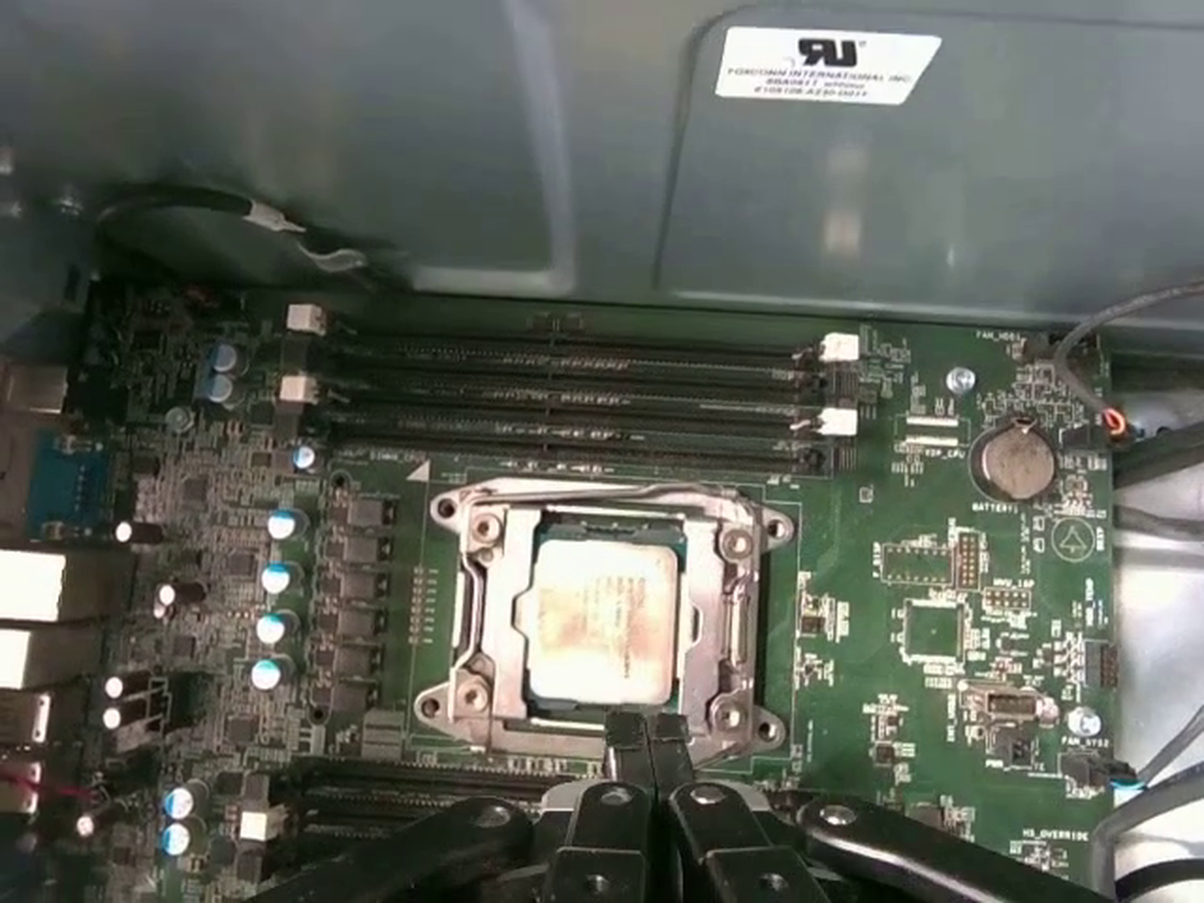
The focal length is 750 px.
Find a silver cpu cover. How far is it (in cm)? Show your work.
Position in the image: (629, 606)
Opposite edges: (457, 614), (754, 625)
Apparent size = √((754 − 457)² + (625 − 614)²) = 297 px
Actual size ≈ 8.2 cm
Depth = focal length × actual size / apparent size = 750 × 8.2 / 297 = 20.7 cm
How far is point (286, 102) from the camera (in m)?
0.134
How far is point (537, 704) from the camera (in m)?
0.205
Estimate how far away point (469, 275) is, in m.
0.214
